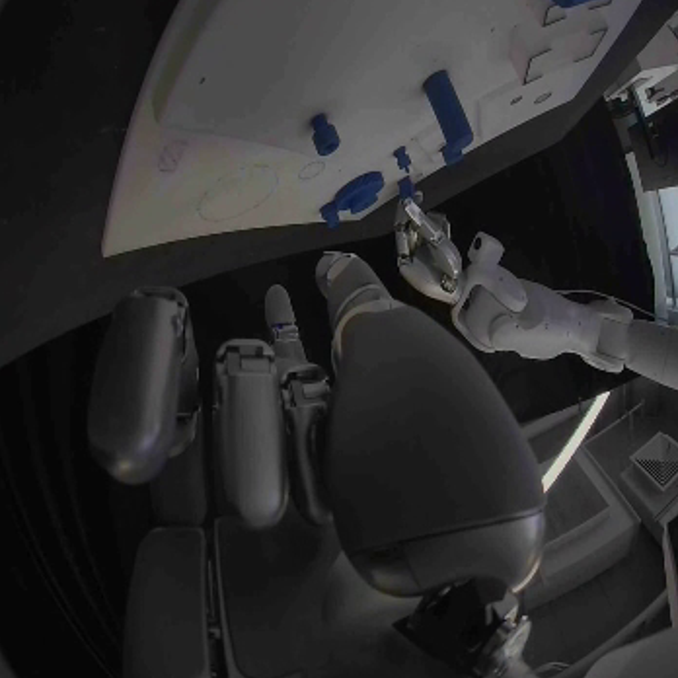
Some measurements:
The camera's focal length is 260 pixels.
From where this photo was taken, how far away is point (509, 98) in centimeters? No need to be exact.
17 cm

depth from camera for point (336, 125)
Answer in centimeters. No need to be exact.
13 cm

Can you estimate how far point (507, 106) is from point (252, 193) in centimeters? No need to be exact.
26 cm

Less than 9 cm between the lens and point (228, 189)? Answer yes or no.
no

